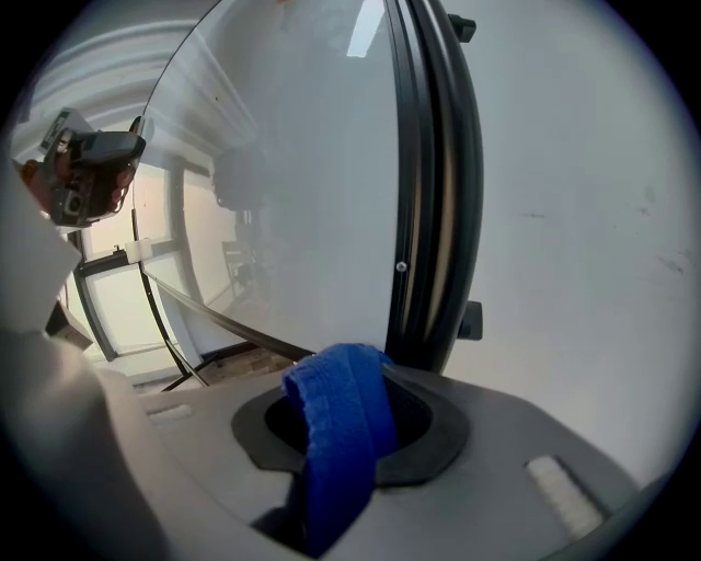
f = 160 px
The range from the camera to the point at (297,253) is 12 cm.
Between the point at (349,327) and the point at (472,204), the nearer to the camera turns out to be the point at (472,204).
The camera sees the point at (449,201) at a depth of 7 cm.
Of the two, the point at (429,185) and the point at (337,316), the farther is the point at (337,316).
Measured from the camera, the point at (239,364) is 101 cm away.
